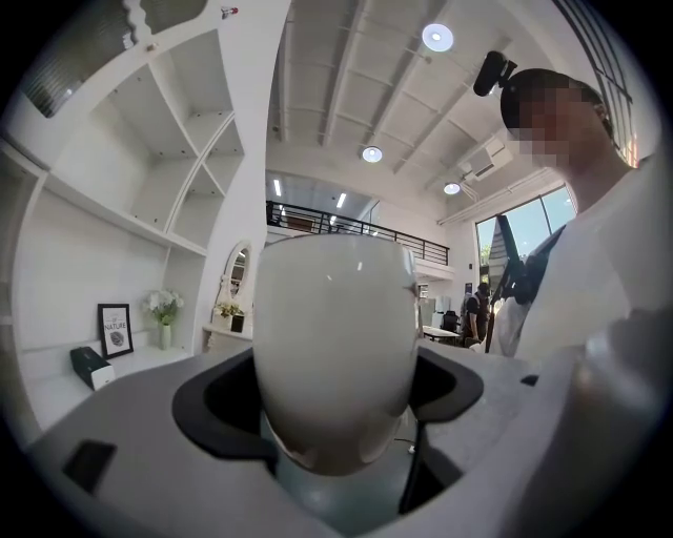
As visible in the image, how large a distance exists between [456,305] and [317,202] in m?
6.367

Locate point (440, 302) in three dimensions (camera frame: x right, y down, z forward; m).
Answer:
(4.164, 1.513, 5.605)

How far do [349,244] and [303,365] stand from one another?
0.056 m

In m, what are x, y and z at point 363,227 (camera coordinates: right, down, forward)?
(0.931, -1.293, 5.353)

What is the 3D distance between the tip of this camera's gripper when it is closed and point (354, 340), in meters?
0.054

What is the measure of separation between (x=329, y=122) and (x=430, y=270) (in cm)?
607.0

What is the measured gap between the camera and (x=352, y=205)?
18.708ft

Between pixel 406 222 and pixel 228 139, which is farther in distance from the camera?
pixel 406 222

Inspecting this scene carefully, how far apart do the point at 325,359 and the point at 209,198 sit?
3.231 ft

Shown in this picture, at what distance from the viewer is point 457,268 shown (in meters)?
5.168

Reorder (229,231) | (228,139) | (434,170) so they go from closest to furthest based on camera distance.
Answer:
(228,139) < (229,231) < (434,170)

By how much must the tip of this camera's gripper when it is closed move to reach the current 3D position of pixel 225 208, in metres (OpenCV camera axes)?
(-0.927, -0.519, 1.004)

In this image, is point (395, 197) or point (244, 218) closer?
point (244, 218)

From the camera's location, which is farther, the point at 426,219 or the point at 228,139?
the point at 426,219

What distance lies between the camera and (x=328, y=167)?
16.090 ft

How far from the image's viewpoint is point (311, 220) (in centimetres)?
505.4

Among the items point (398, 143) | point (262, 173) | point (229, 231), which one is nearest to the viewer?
point (229, 231)

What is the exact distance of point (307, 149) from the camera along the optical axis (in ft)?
15.760

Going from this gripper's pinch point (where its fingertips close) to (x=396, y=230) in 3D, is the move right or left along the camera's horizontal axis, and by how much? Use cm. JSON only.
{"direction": "right", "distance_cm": 212.4}

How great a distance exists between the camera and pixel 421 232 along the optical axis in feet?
18.041

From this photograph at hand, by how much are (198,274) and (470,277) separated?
671.0 cm

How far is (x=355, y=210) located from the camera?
18.827 ft

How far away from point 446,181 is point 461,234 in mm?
2130

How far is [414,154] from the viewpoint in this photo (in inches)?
169.31

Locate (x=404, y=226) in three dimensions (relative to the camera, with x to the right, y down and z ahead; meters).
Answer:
(2.456, -1.387, 5.380)

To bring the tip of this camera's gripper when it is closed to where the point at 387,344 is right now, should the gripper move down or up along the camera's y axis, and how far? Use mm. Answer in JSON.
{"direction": "up", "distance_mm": 18}

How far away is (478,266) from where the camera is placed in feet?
14.719
